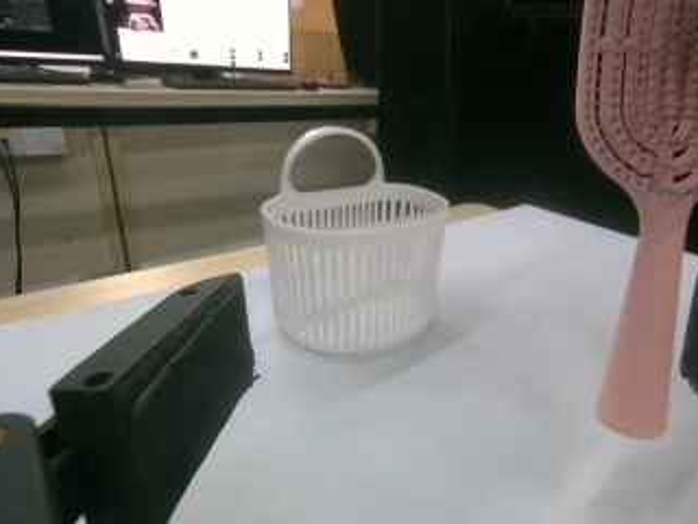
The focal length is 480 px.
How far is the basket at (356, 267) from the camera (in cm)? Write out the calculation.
True size ≈ 11.7 cm
Edges: (267, 240), (441, 240)
Size in pixels = 441 - 267 = 174 px
Distance = focal length × true size / size in pixels = 480 × 11.7 / 174 = 32.3 cm
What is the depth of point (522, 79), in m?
1.350
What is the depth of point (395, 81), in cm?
141.3
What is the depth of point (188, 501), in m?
0.214
